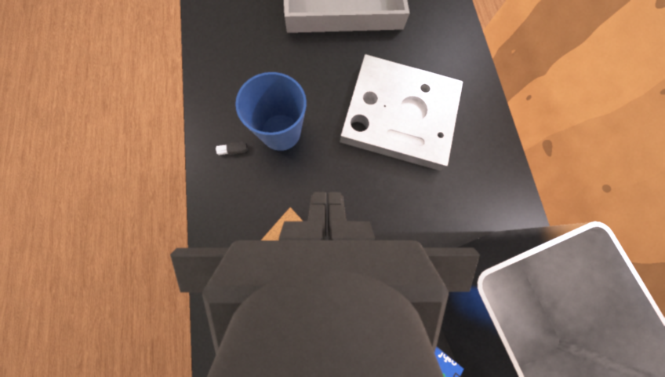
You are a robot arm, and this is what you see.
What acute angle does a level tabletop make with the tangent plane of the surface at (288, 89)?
81°
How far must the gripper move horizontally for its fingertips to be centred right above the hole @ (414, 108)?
0.24 m
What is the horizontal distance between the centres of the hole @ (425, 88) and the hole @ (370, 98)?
0.09 m
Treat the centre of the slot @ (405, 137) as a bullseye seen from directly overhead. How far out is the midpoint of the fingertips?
0.19 m
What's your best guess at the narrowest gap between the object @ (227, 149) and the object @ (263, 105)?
0.02 m
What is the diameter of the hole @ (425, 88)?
0.02 m
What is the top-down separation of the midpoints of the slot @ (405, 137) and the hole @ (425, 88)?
0.09 m
